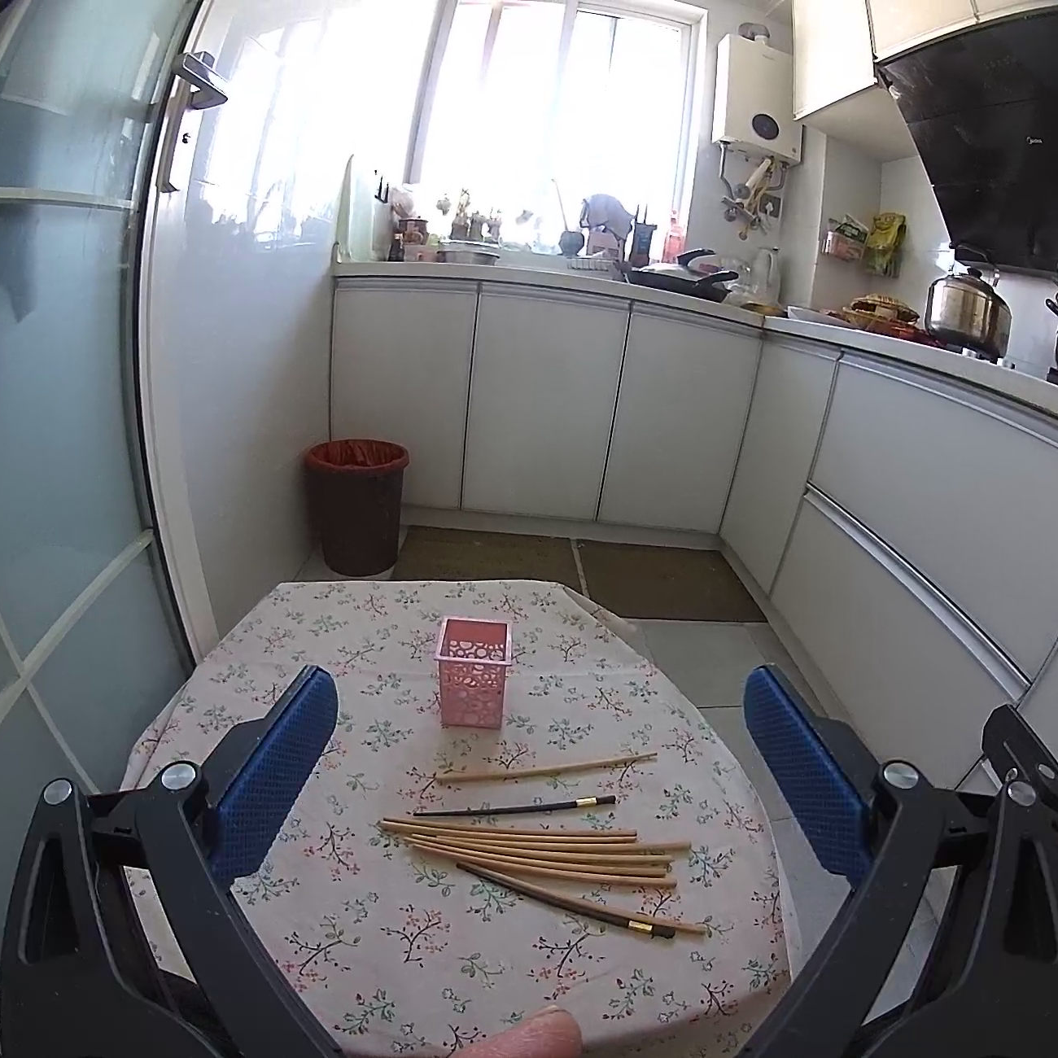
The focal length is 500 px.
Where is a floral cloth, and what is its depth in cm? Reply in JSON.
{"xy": [348, 937], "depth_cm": 28.0}
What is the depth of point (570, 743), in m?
0.521
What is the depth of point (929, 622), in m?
0.637
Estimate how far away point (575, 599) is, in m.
0.820
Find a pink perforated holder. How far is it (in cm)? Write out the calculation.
Position in the image: (473, 670)
Opposite edges: (438, 671), (506, 675)
Size in pixels = sqrt((506 - 438)**2 + (675 - 671)**2) = 68 px
Actual size ~ 7.0 cm
Distance = focal length * actual size / size in pixels = 500 * 7.0 / 68 = 51.5 cm
